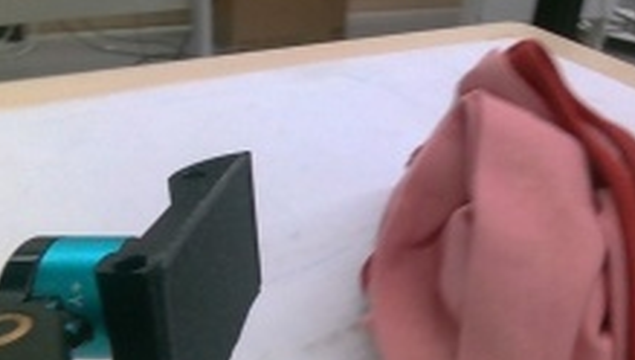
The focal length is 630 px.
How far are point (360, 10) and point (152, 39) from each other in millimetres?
1063

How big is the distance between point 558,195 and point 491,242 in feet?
0.081

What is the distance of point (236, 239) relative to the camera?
100 mm

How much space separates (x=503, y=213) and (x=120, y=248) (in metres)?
0.109

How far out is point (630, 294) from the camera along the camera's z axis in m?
0.160

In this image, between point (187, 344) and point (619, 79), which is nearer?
point (187, 344)

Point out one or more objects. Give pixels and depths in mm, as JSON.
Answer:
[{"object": "cloth", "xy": [511, 277], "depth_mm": 155}]

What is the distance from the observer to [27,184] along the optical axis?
12.19 inches

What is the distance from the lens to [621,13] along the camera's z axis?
296.0 centimetres

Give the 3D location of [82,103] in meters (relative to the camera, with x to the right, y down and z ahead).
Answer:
(-0.135, -0.045, 0.390)

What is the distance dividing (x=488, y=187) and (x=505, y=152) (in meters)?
0.013

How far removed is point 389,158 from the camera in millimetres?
353

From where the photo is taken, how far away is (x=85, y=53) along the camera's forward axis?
2261 mm

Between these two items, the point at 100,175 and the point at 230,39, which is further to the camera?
the point at 230,39

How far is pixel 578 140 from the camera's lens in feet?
0.585

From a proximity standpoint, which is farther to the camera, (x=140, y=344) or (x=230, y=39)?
(x=230, y=39)

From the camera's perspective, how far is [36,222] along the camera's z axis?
28.4 centimetres

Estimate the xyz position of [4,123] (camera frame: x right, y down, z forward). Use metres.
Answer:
(-0.166, -0.030, 0.362)
